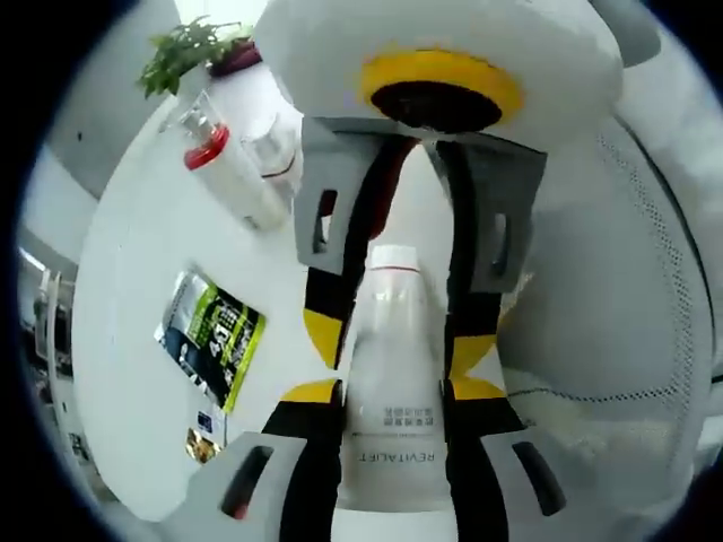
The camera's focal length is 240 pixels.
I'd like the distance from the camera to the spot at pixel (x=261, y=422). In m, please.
0.175 meters
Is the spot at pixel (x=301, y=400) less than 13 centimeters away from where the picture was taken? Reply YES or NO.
YES
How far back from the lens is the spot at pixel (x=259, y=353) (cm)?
19.6 centimeters
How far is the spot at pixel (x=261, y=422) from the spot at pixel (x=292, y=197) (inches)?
8.3 inches
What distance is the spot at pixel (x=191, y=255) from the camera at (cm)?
23.5 centimeters
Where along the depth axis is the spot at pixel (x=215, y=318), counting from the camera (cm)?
20.5 centimeters
